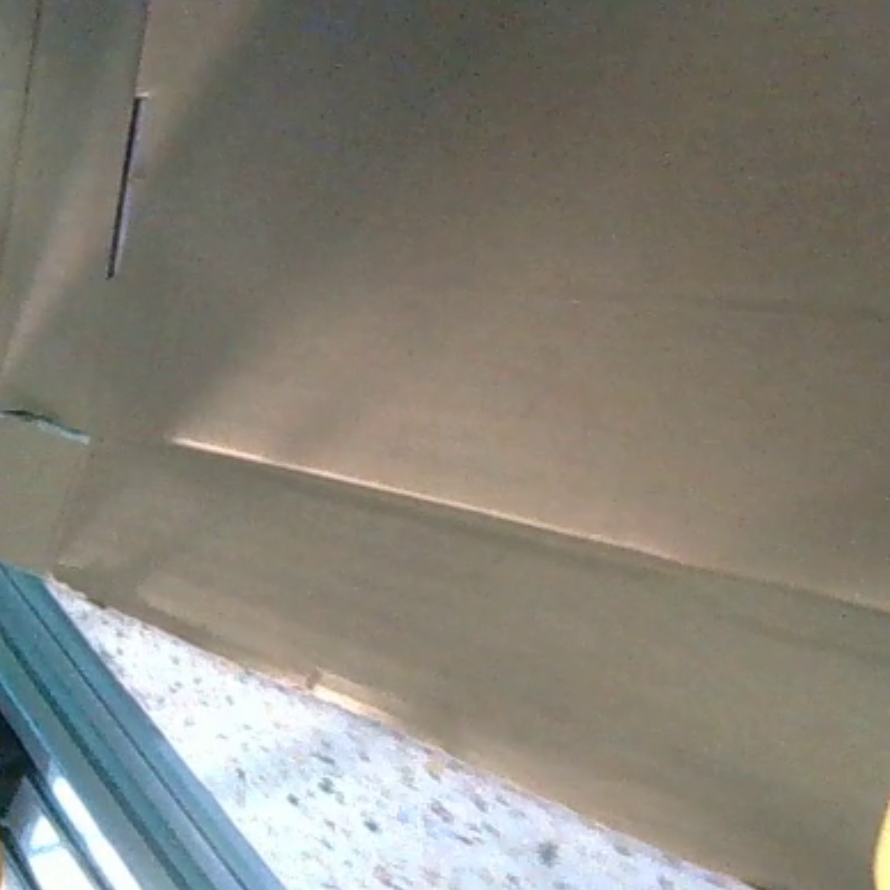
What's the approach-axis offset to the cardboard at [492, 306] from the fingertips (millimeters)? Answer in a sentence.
Along the gripper's pointing direction, the cardboard at [492, 306] lies ahead of the fingertips by 131 mm.
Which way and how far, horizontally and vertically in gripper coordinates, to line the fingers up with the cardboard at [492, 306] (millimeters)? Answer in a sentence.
The gripper should go 14 mm to the right and 22 mm up.
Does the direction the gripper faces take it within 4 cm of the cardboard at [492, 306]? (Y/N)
Y
